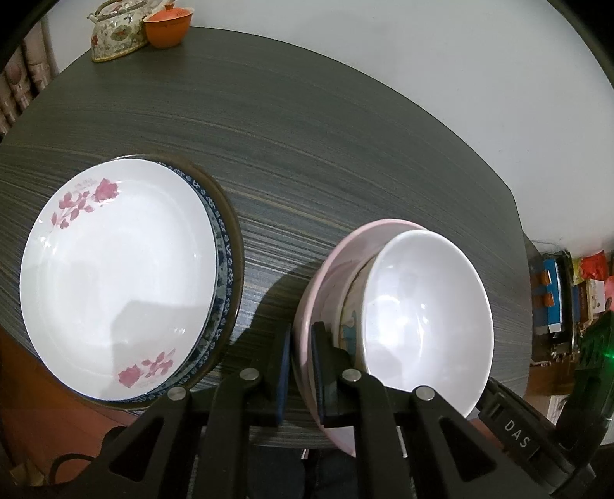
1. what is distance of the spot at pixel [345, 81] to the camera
approximately 31.1 centimeters
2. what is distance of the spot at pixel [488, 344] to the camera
approximately 11.0 centimeters
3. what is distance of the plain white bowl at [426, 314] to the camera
approximately 14.2 centimeters
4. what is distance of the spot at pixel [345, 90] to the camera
approximately 29.6 centimeters
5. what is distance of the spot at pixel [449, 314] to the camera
approximately 13.5 centimeters
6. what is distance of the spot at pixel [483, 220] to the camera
approximately 32.2 centimeters
